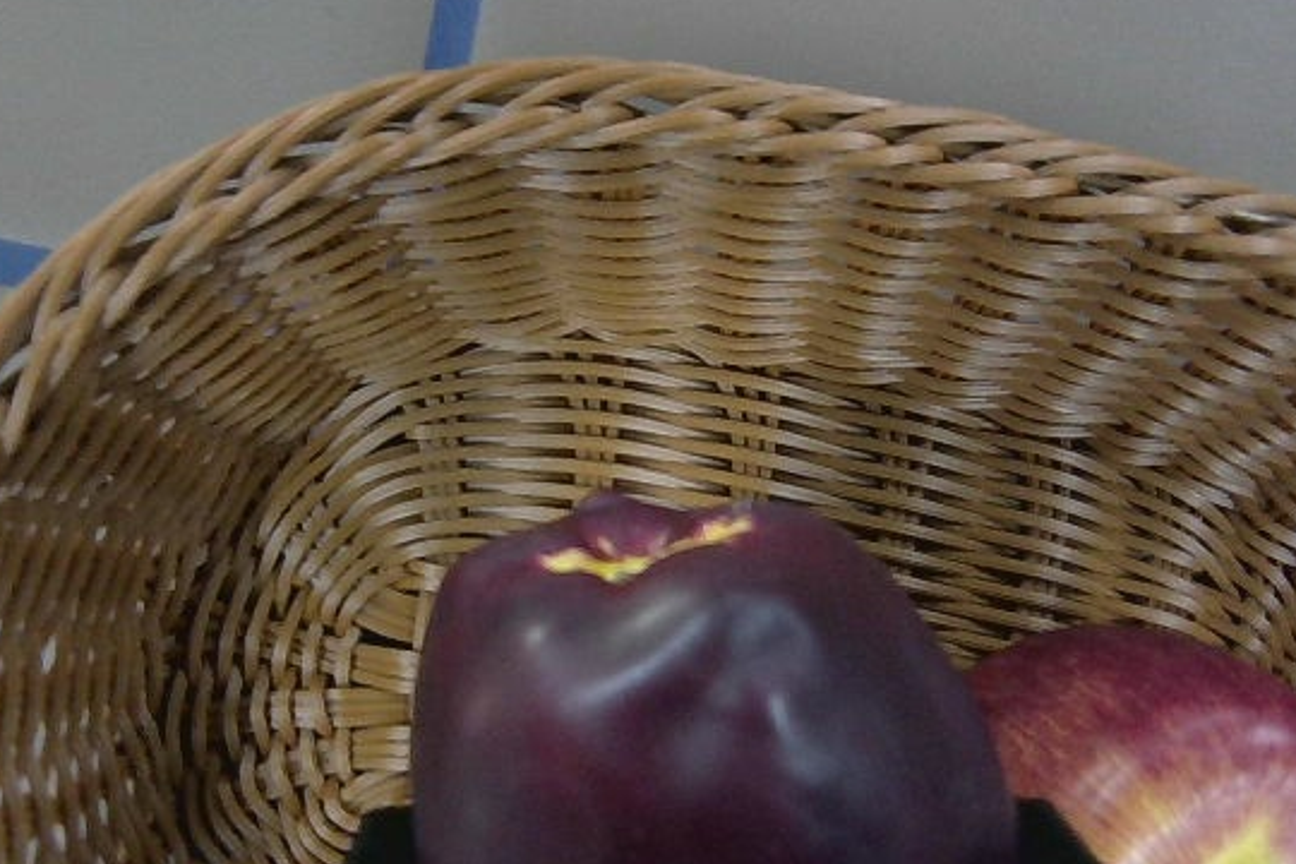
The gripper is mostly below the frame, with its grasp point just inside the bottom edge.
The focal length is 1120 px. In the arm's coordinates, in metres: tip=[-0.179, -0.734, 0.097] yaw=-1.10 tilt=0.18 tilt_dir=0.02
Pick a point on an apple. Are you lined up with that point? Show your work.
Apple: at (1218, 790)
Where the gripper would land: (703, 845)
Error right in the picture ≈ 0.085 m
Error up in the picture ≈ 0.001 m
Picture right, in the arm's axes = (cos(yaw), sin(yaw)) = (cos(-1.10), sin(-1.10)) = (0.454, -0.891)
Picture up, in the arm's axes = (-sin(yaw), cos(yaw)) = (0.891, 0.454)
Move = error right * picture right + error up * picture up = 0.085 * (0.454, -0.891) + 0.001 * (0.891, 0.454) = (0.039, -0.075) m
Target = tip + move = (-0.179, -0.734) + (0.039, -0.075) = (-0.140, -0.809) m
Length of the move = sqrt(0.039^2 + (-0.075)^2) = 0.085 m
Lined up (within 0.02 m)? 0.085 >= 0.02, so no
